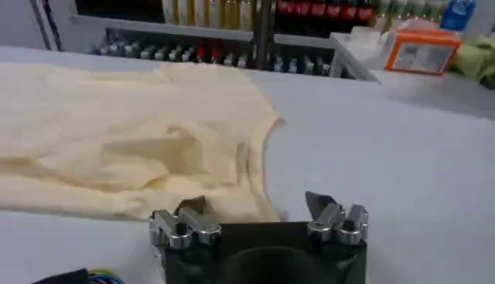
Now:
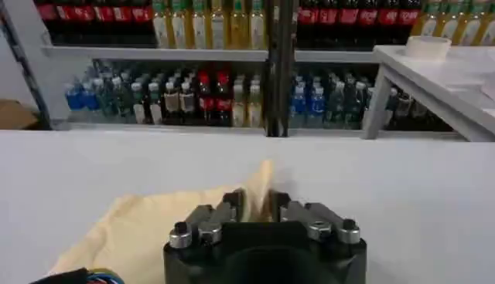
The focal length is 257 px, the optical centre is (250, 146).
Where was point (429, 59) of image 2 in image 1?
[364, 43]
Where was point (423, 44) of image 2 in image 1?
[360, 32]
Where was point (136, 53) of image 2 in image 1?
[145, 26]
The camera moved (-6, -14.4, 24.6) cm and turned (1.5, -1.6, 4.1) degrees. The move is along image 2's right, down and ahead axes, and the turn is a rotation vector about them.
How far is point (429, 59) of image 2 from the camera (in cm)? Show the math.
In image 1: (364, 43)
Lens distortion: small
With the camera's turn undone = (364, 43) rotated by (-1.5, 1.6, -4.1) degrees = (364, 41)
Parallax in x = 364 - 429 = -65 px
Pixels from centre = 364 - 250 = 114 px
Depth = (focal length * move right - pixels from centre * move ahead) / parallax = (257 * (-6) - 114 * 24.6) / (-65) = (-1542 - 2804.4) / (-65) = -4346.4 / (-65) = 66.9 cm
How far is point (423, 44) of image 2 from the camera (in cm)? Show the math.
In image 1: (360, 32)
Lens distortion: small
With the camera's turn undone = (360, 32) rotated by (-1.5, 1.6, -4.1) degrees = (359, 31)
Parallax in x = 359 - 423 = -64 px
Pixels from centre = 359 - 250 = 109 px
Depth = (focal length * move right - pixels from centre * move ahead) / parallax = (257 * (-6) - 109 * 24.6) / (-64) = (-1542 - 2681.4) / (-64) = -4223.4 / (-64) = 66.0 cm
